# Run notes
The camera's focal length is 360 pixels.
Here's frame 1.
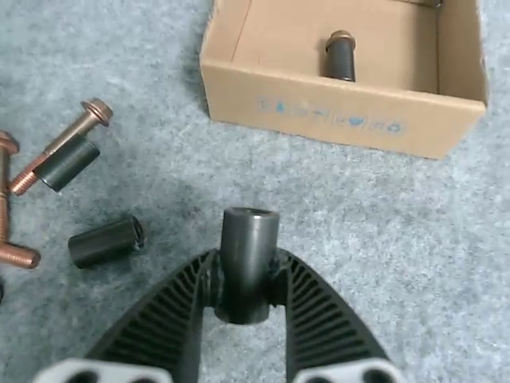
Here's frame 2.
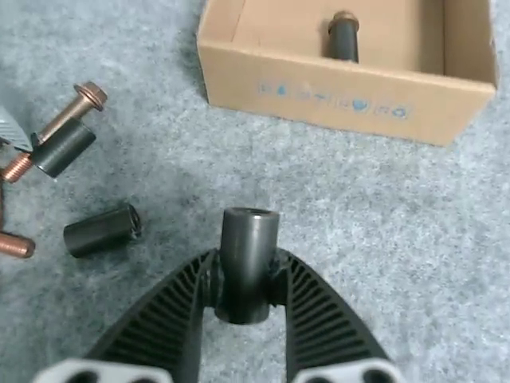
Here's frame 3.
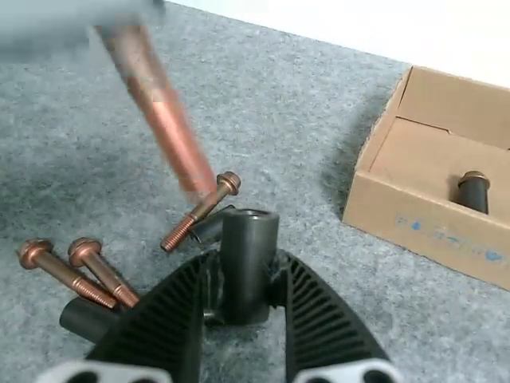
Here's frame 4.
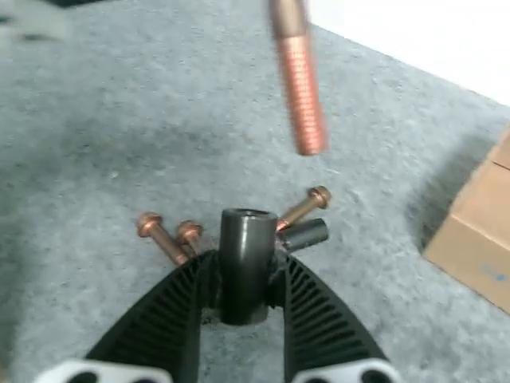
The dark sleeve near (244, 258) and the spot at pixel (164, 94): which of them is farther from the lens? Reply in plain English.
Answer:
My answer is the spot at pixel (164, 94).
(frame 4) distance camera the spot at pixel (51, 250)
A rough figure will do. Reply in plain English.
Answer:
Around 251 millimeters.
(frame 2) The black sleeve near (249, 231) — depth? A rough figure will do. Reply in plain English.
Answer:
Roughly 114 millimeters.
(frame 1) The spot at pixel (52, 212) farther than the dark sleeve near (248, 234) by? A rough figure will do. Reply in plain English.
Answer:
The spot at pixel (52, 212) is 90 millimeters farther back.
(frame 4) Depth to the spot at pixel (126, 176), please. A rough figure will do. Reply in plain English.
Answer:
301 millimeters or so.
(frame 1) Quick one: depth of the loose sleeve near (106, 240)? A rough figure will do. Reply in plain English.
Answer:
About 184 millimeters.
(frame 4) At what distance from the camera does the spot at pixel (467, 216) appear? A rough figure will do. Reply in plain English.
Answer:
Roughly 291 millimeters.
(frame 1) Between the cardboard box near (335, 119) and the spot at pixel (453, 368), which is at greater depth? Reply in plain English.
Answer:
That's the cardboard box near (335, 119).
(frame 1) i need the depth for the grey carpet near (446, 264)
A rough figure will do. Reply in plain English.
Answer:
Looks like 195 millimeters.
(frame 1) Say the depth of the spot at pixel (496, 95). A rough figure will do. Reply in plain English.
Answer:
250 millimeters, roughly.
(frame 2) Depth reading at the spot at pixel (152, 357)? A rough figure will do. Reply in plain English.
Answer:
Estimated at 79 millimeters.
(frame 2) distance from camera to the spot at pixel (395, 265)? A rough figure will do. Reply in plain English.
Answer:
Roughly 186 millimeters.
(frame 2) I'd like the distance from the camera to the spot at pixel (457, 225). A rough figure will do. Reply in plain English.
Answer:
196 millimeters from the camera.
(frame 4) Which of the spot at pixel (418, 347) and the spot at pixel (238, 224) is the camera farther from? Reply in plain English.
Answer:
The spot at pixel (418, 347) sits farther back.
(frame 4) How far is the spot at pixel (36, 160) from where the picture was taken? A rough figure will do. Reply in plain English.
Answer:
Looks like 310 millimeters.
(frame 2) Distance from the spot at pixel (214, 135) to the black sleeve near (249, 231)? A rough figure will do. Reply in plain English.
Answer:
Somewhere around 117 millimeters.
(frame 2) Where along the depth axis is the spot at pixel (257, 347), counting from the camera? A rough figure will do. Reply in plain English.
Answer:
168 millimeters or so.
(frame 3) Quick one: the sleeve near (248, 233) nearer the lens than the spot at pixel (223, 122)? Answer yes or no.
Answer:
Yes
